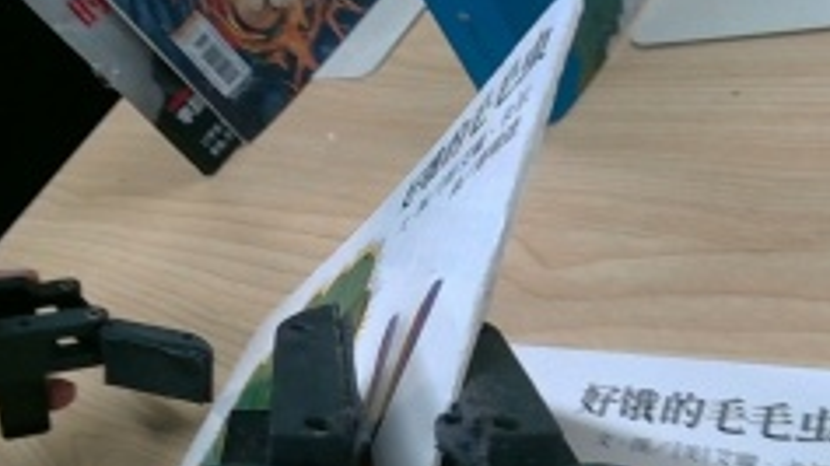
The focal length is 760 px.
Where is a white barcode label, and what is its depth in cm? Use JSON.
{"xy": [197, 36], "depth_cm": 37.3}
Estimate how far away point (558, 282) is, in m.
0.215
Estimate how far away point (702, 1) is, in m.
0.248
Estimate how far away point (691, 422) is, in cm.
16.8
